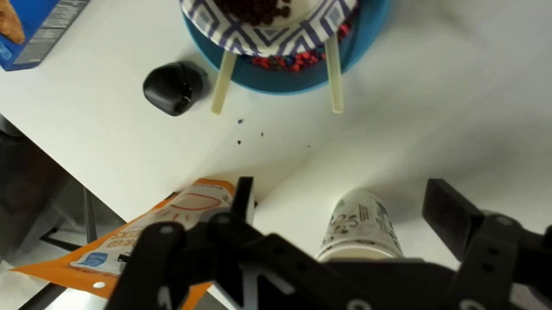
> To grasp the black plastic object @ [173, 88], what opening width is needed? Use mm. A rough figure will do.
Roughly 51 mm.
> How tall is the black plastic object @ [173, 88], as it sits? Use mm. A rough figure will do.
Roughly 50 mm.
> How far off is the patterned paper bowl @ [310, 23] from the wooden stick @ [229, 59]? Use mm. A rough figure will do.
Roughly 78 mm.
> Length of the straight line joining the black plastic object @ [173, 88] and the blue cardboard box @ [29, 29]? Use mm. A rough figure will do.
Roughly 176 mm.
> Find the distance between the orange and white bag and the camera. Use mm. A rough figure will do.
Roughly 266 mm.
